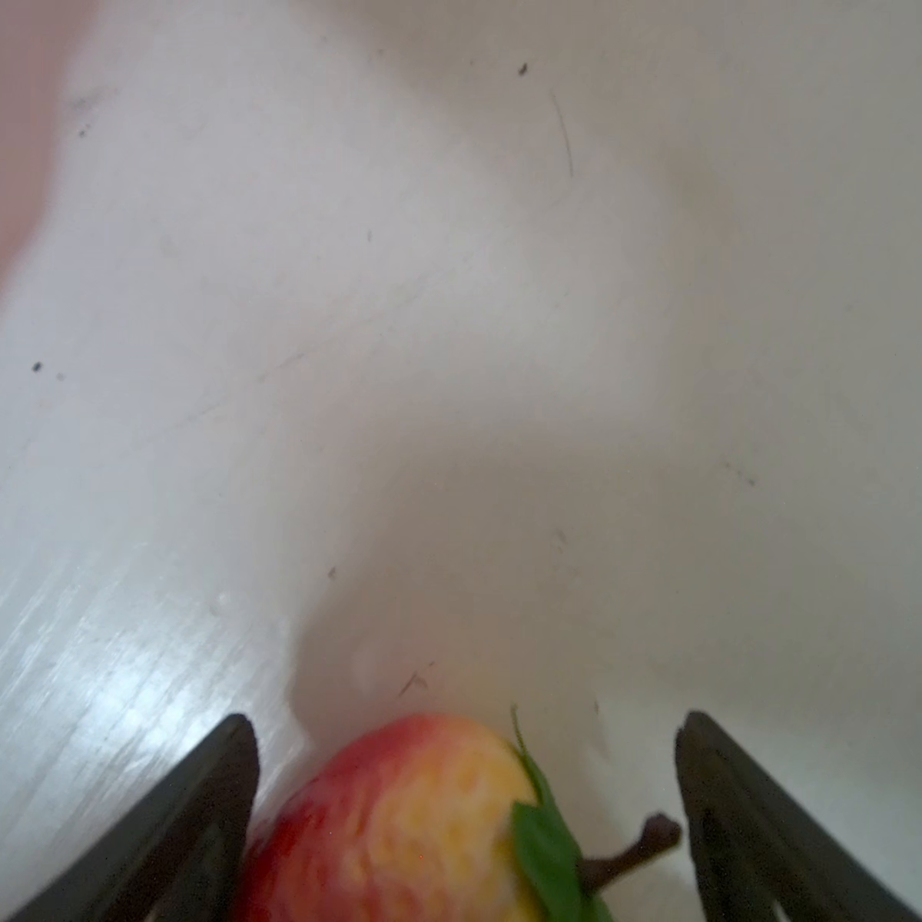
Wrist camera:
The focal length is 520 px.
(1) State the lateral offset of the red-yellow fruit at x=412, y=815 with respect to the gripper tips. Use m.
Solution: 0.007 m to the left.
(2) the depth at the red-yellow fruit at x=412, y=815, in m?
Solution: ~0.082 m.
